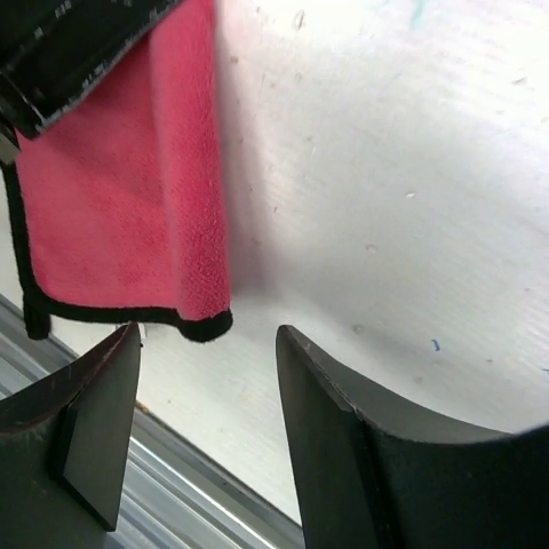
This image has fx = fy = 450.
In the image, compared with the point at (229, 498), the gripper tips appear higher.
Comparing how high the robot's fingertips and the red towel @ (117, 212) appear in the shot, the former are lower.
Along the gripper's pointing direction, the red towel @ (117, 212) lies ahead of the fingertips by 8 cm.
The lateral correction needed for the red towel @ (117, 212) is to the left.
